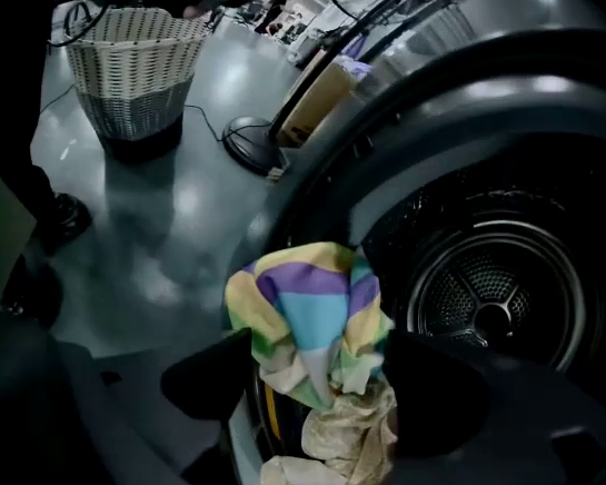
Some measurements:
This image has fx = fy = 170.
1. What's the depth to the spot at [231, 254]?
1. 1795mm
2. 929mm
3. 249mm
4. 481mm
4. 481mm
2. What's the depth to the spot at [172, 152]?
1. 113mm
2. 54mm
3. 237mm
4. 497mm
4. 497mm
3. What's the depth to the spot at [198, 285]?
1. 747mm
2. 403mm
2. 403mm
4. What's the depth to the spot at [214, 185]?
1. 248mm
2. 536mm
2. 536mm
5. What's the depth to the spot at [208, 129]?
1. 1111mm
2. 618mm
2. 618mm
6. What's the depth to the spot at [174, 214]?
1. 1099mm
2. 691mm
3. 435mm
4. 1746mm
3. 435mm
